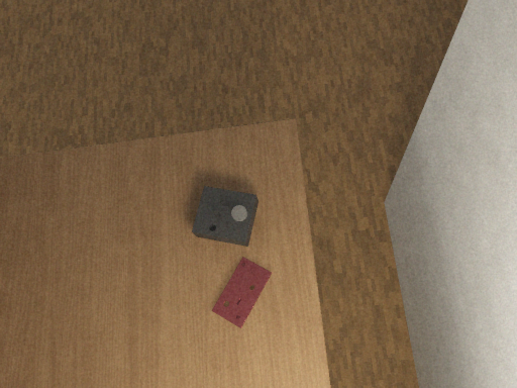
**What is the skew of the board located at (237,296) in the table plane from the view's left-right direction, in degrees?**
60

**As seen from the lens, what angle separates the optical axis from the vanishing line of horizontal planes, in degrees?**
69

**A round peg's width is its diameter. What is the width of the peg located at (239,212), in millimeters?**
35

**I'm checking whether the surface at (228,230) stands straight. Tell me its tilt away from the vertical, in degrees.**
90

